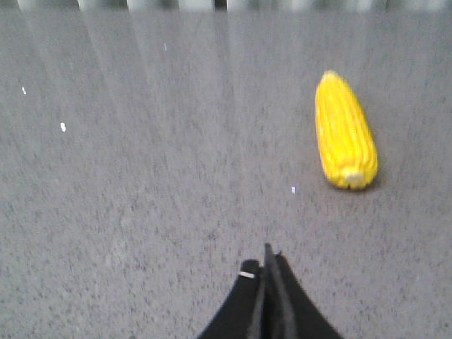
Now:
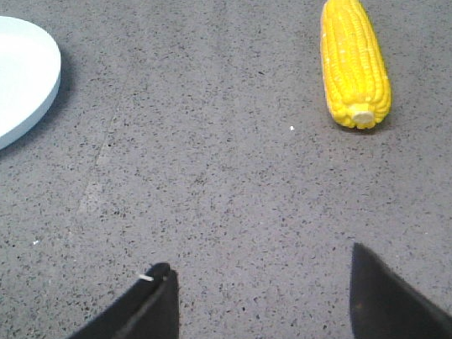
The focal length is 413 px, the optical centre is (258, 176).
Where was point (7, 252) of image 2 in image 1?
[39, 303]
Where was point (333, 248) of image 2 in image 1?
[333, 293]
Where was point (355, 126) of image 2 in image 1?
[349, 186]
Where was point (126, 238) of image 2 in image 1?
[146, 288]
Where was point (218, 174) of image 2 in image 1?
[227, 230]
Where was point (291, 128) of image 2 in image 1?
[292, 189]
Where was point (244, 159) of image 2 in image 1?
[250, 217]
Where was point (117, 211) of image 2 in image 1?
[138, 264]
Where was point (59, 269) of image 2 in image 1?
[86, 317]
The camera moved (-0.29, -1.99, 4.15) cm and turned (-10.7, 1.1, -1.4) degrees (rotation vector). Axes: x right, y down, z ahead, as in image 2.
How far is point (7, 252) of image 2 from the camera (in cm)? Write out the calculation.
Same point in image 1: (39, 303)
Lens distortion: small
Corrected for the turn = (39, 303) rotated by (10.7, -1.1, 1.4) degrees = (35, 218)
Parallax in y = 218 − 252 = -34 px
Pixels from centre = 218 − 176 = 42 px
Depth = (focal length × move down − pixels from centre × move ahead) / parallax = (413 × (-1.99) − 42 × 4.15) / (-34) = (-821.87 − 174.3) / (-34) = -996.17 / (-34) = 29.3 cm
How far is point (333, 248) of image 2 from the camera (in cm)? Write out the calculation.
Same point in image 1: (333, 293)
Lens distortion: small
Corrected for the turn = (333, 293) rotated by (10.7, -1.1, 1.4) degrees = (321, 214)
Parallax in y = 214 − 248 = -34 px
Pixels from centre = 214 − 176 = 38 px
Depth = (focal length × move down − pixels from centre × move ahead) / parallax = (413 × (-1.99) − 38 × 4.15) / (-34) = (-821.87 − 157.7) / (-34) = -979.57 / (-34) = 28.8 cm
